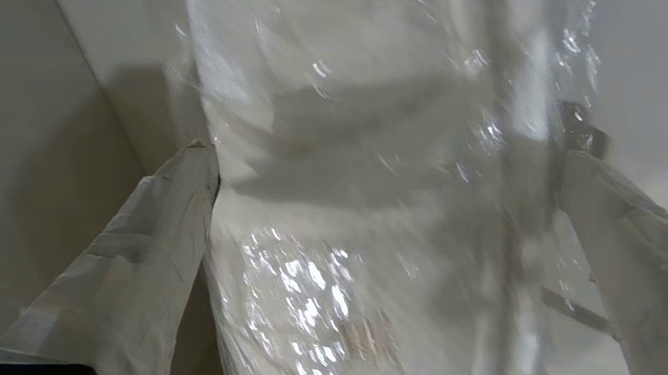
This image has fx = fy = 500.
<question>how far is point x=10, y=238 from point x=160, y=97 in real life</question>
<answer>8.0 cm or so.</answer>
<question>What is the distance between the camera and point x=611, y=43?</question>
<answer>It's roughly 14.0 cm from the lens.</answer>
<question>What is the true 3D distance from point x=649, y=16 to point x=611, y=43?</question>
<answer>About 1.1 cm.</answer>
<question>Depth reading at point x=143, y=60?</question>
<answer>Close to 20.8 cm.</answer>
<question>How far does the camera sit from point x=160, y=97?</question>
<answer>It's about 21.6 cm away.</answer>
